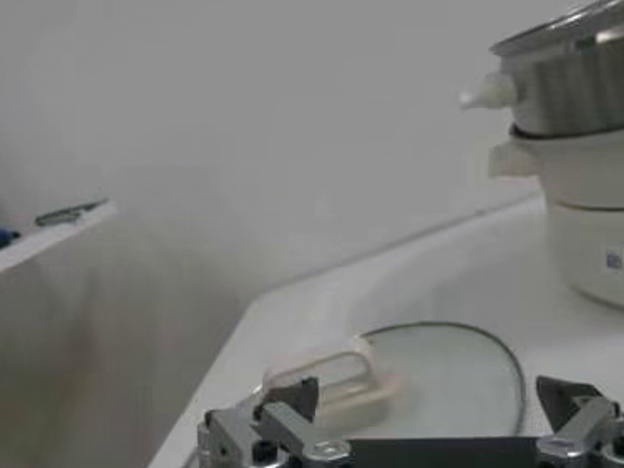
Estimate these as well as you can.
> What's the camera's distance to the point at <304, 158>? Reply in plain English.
It's 782 mm away.
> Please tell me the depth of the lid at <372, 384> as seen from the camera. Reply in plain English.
Looks like 398 mm.
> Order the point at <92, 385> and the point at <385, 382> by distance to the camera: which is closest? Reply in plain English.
The point at <385, 382> is closer.
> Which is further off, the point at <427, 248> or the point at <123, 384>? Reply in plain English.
The point at <123, 384> is the more distant one.
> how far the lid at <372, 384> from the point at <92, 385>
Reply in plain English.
They're about 707 mm apart.
